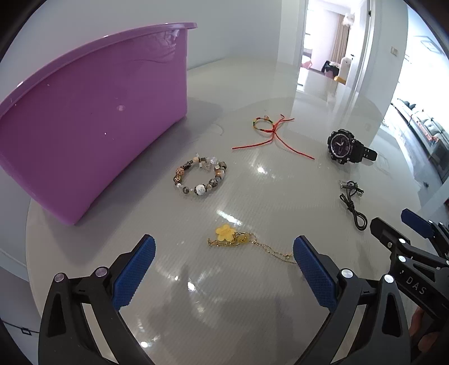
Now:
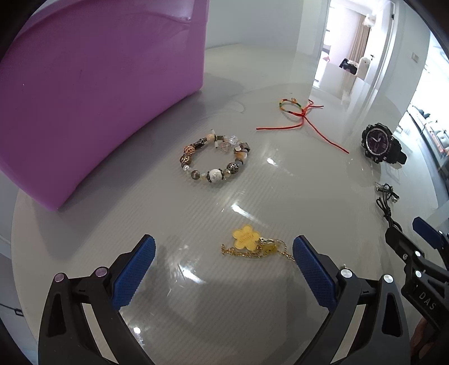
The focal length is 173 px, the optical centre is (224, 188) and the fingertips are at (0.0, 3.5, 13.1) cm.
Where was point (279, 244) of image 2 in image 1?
[250, 235]
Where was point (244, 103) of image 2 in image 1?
[222, 126]
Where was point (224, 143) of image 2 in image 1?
[206, 164]
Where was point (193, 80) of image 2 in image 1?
[177, 109]
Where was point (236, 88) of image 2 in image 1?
[217, 111]
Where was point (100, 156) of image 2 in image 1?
[109, 178]
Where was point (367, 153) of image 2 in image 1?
[333, 156]
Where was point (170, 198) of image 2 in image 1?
[168, 209]
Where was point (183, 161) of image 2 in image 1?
[176, 180]
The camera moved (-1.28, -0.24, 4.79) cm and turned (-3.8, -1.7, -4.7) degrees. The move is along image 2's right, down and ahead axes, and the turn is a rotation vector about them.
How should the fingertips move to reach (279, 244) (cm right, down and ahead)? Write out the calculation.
Match in image 1: (250, 235)
Lens distortion: too large to triangulate
Depth by eye: about 11.9 cm
Right of the camera: about 4.1 cm
Down from the camera: about 4.2 cm
From the fingertips = (right, down, depth) - fingertips = (4.1, 4.2, 11.9) - (0.0, 3.5, 13.1) = (4.1, 0.7, -1.2) cm
Is that point where the fingertips would close? maybe
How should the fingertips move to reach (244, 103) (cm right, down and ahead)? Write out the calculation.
Match in image 1: (222, 126)
Lens distortion: too large to triangulate
Depth by eye: about 23.1 cm
Right of the camera: about 2.9 cm
Down from the camera: about -12.4 cm
From the fingertips = (right, down, depth) - fingertips = (2.9, -12.4, 23.1) - (0.0, 3.5, 13.1) = (2.9, -15.9, 10.0) cm
Is that point where the fingertips would close? no
